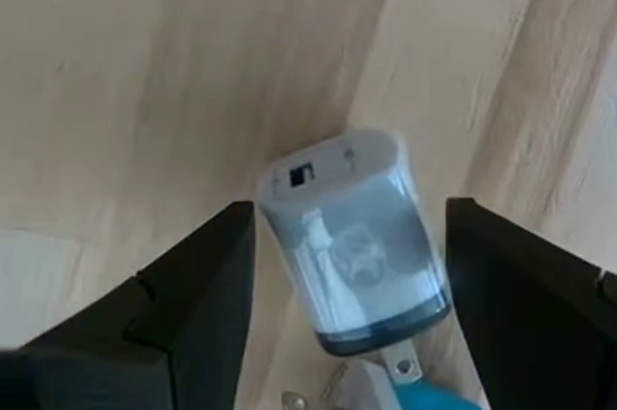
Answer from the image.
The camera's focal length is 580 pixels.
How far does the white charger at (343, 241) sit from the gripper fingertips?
5 mm
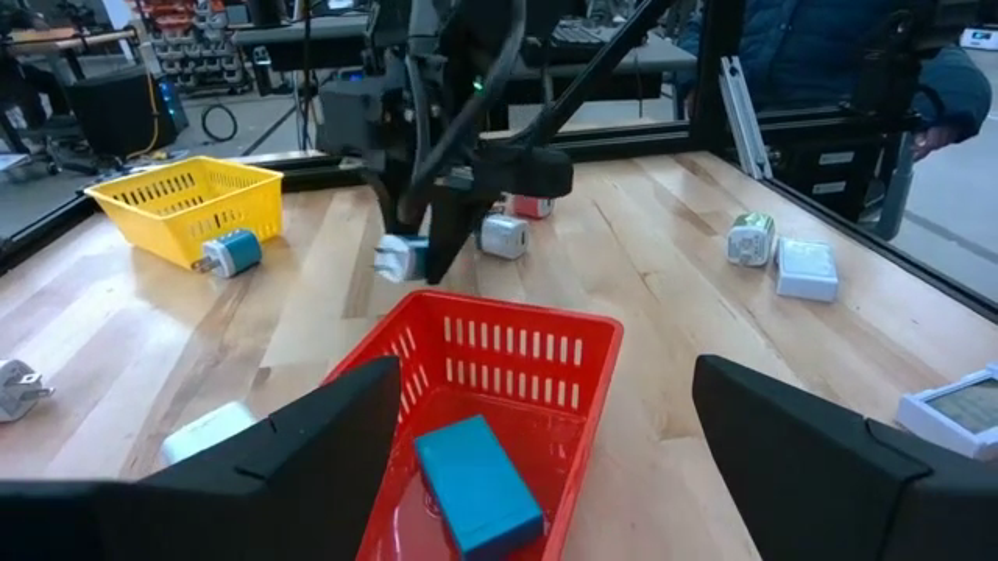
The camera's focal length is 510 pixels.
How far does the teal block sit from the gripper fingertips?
119 mm
